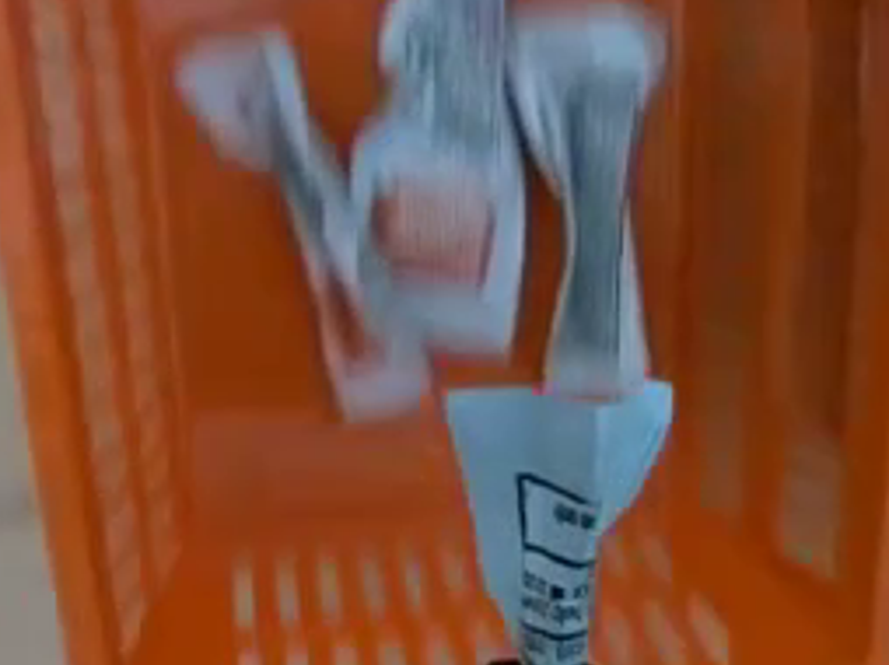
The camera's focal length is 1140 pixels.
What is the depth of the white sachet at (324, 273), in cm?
17.4
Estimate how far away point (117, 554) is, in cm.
14.9
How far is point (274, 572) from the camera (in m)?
0.189
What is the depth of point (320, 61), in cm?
17.2
